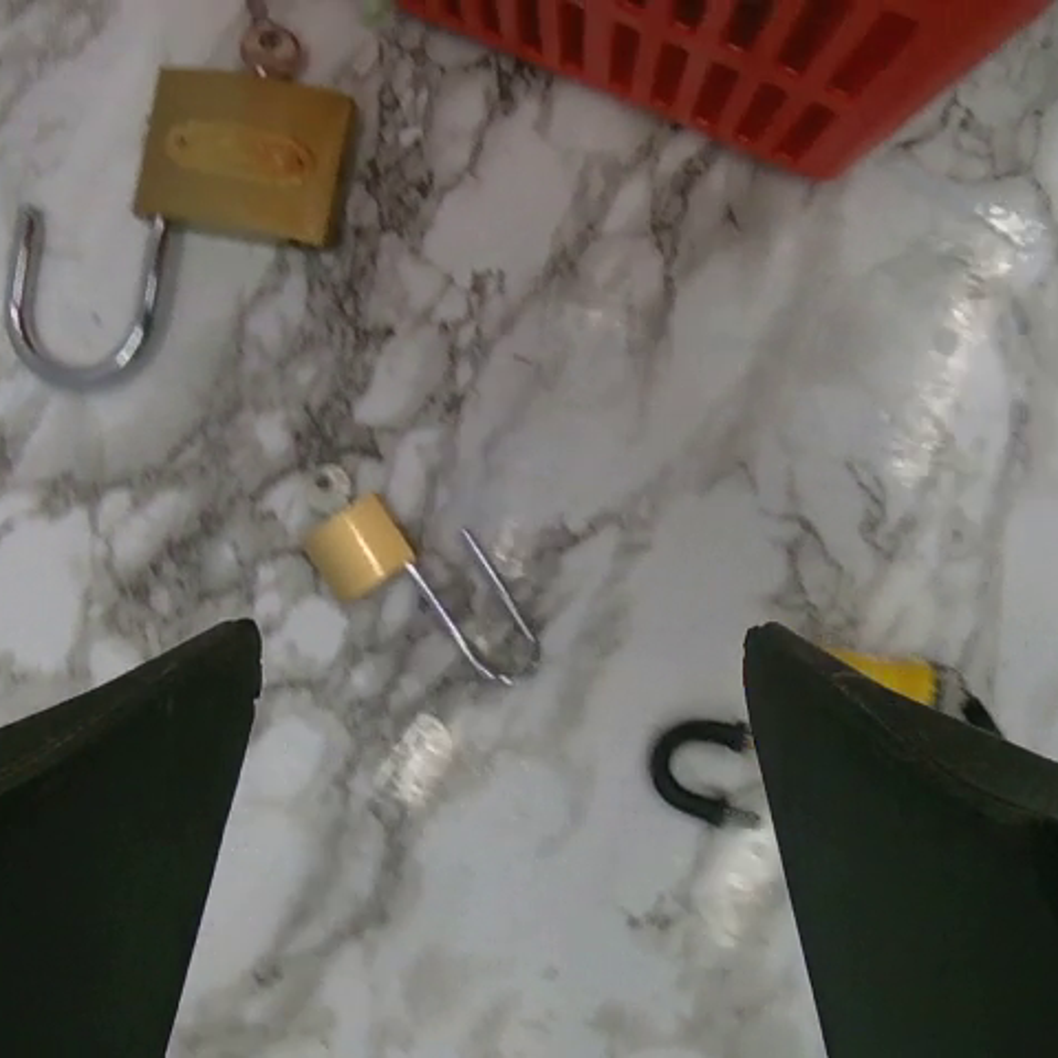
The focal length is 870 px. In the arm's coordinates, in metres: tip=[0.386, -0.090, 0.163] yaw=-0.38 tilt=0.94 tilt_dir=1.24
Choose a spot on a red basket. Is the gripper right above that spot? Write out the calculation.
Red basket: at (799, 82)
Going straight down, the gripper lands at: (553, 622)
Gap right in the image ~ 0.070 m
Gap up in the image ~ 0.140 m
Image right, in the arm's axes = (cos(yaw), sin(yaw)) = (cos(-0.38), sin(-0.38)) = (0.929, -0.371)
Image up, in the arm's axes = (-sin(yaw), cos(yaw)) = (0.371, 0.929)
Move = gap right * image right + gap up * image up = 0.070 * (0.929, -0.371) + 0.140 * (0.371, 0.929) = (0.117, 0.104) m
Target = tip + move = (0.386, -0.090) + (0.117, 0.104) = (0.503, 0.014) m
Distance to move = sqrt(0.117**2 + 0.104**2) = 0.157 m
Lined up (within 0.02 m)? 0.157 >= 0.02, so no
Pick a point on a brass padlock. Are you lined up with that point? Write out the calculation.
Brass padlock: at (245, 153)
Going straight down, the gripper lands at: (553, 622)
Gap right in the image ~ -0.098 m
Gap up in the image ~ 0.155 m
Image right, in the arm's axes = (cos(yaw), sin(yaw)) = (cos(-0.38), sin(-0.38)) = (0.929, -0.371)
Image up, in the arm's axes = (-sin(yaw), cos(yaw)) = (0.371, 0.929)
Move = gap right * image right + gap up * image up = -0.098 * (0.929, -0.371) + 0.155 * (0.371, 0.929) = (-0.034, 0.180) m
Target = tip + move = (0.386, -0.090) + (-0.034, 0.180) = (0.352, 0.090) m
Distance to move = sqrt((-0.034)**2 + 0.180**2) = 0.183 m
Lined up (within 0.02 m)? 0.183 >= 0.02, so no
